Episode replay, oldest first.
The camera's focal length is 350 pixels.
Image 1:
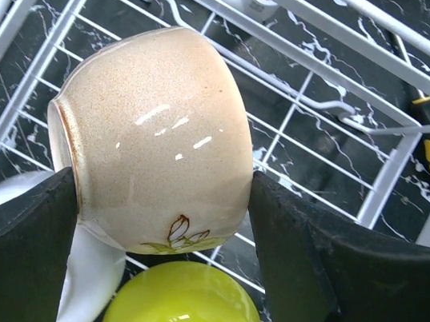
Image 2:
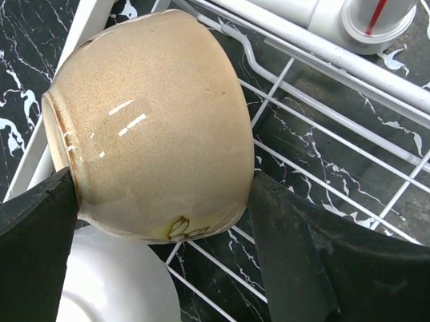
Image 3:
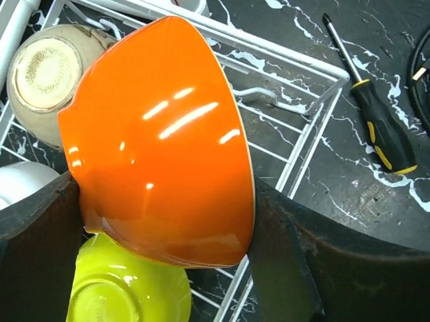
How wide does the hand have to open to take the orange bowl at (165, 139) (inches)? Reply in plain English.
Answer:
Probably around 2.4 in.
